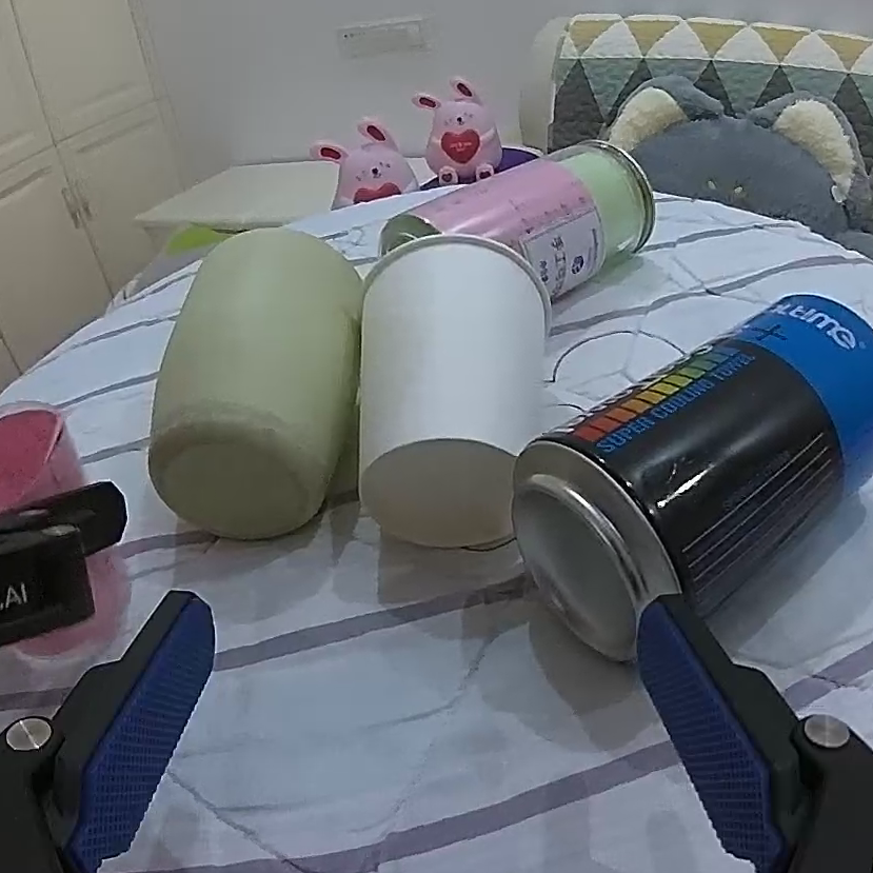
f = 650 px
If a robot mixed up left and right and fetched what it thought was the left one of the white paper cup @ (454, 308) and the pale green cup @ (255, 398) in this image, which would it bring, the pale green cup @ (255, 398) or the white paper cup @ (454, 308)? Answer: The white paper cup
Suppose a robot labels objects in order along a horizontal pass, and the pale green cup @ (255, 398) gets a later label than the white paper cup @ (454, 308). Did it start at the left or right? Answer: Right
